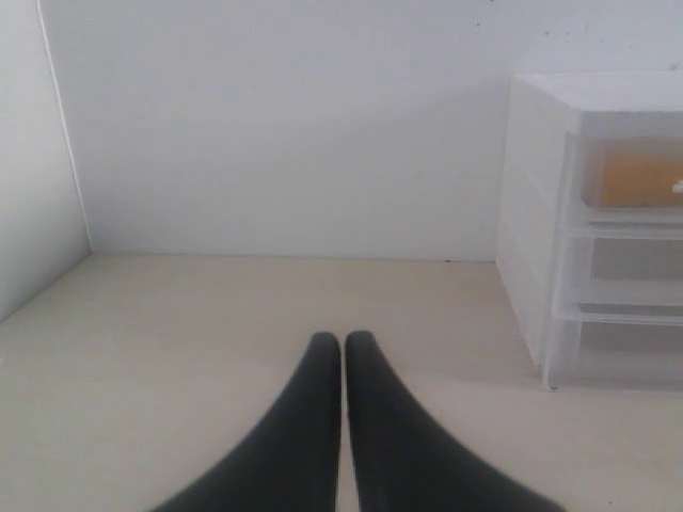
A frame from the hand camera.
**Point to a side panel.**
(31, 161)

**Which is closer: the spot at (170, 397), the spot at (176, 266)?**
the spot at (170, 397)

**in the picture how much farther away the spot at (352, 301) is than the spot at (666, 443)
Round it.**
about 21 centimeters

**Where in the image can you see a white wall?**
(278, 128)

